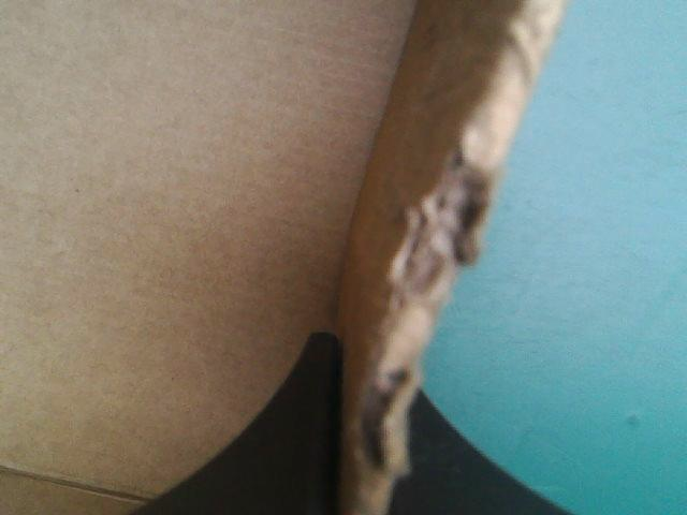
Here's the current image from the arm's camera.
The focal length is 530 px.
Straight-line distance, the point at (448,483) to the point at (461,444)? Give it in centimetres. A rough figure will do. Don't use digits.
one centimetre
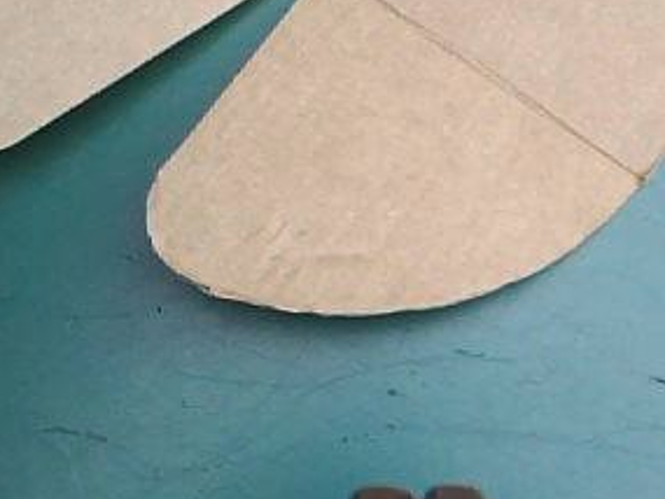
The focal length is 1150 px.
Straight-line distance, the point at (593,255) to the point at (190,208)? Give it in centimetres. A rough figure will do. Don't use digits.
ten centimetres
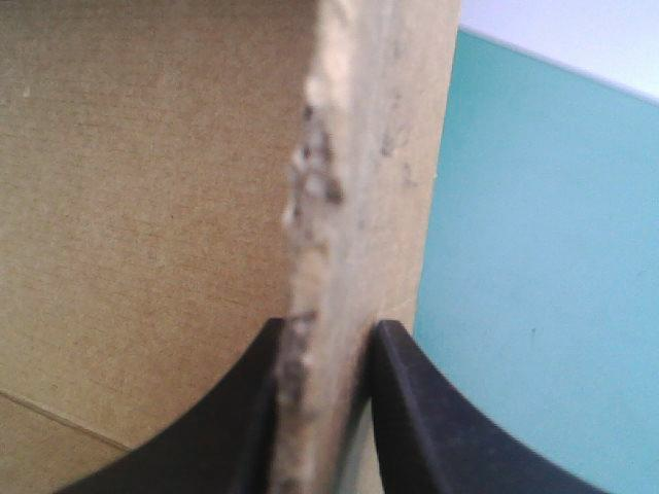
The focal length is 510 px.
Straight-line distance, the point at (609,26) to the point at (615,105)? Give it in centimetres. A rough figure will do. Don't use digits.
eight centimetres
